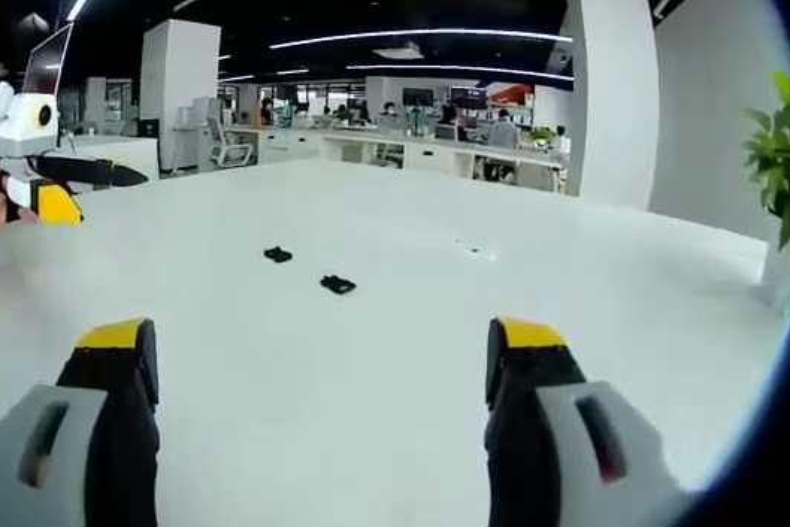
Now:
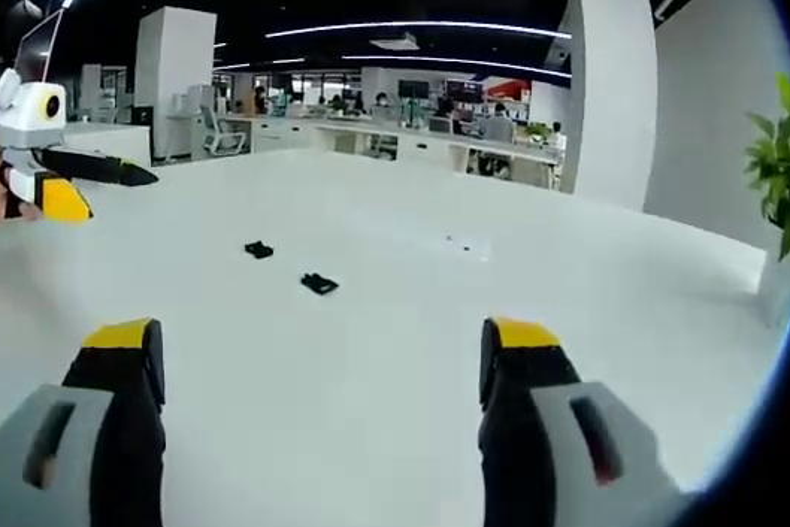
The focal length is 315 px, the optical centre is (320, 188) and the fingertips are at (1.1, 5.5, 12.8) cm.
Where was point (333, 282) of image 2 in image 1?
[351, 283]
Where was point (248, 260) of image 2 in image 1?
[267, 264]
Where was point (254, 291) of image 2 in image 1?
[270, 293]
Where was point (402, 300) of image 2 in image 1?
[415, 299]
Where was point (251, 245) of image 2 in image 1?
[270, 250]
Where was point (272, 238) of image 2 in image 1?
[290, 242]
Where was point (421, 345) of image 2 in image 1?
[434, 340]
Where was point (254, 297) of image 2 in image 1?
[270, 299]
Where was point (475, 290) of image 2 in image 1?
[483, 289]
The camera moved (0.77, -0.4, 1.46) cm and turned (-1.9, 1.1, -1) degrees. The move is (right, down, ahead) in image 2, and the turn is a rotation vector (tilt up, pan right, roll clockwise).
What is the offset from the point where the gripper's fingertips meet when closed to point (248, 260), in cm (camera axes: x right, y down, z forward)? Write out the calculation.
Match in image 1: (267, 264)
Lens distortion: too large to triangulate
Depth ≈ 30.8 cm
Right of the camera ≈ -7.2 cm
Down from the camera ≈ 7.4 cm
Offset = (right, down, depth) − fingertips = (-7.2, 7.4, 30.8) − (1.1, 5.5, 12.8) = (-8.3, 1.9, 18.0) cm
Would closing now pinch that exact spot? no
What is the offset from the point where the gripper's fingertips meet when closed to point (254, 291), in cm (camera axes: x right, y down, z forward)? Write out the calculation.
Match in image 1: (270, 293)
Lens distortion: small
Without the rotation = (270, 293) rotated by (1.9, -1.1, 1) degrees = (263, 281)
Shift in y = 281 − 291 = -10 px
Pixels from centre = 281 − 188 = 93 px
Depth = (focal length × move down − pixels from centre × move ahead) ÷ shift = (315 × (-0.4) − 93 × 1.46) ÷ (-10) = (-126 − 135.78) ÷ (-10) = -261.78 ÷ (-10) = 26.2 cm
Right of the camera ≈ -5.8 cm
Down from the camera ≈ 9.1 cm
Offset = (right, down, depth) − fingertips = (-5.8, 9.1, 26.2) − (1.1, 5.5, 12.8) = (-6.9, 3.6, 13.4) cm
Would closing now pinch that exact spot? no
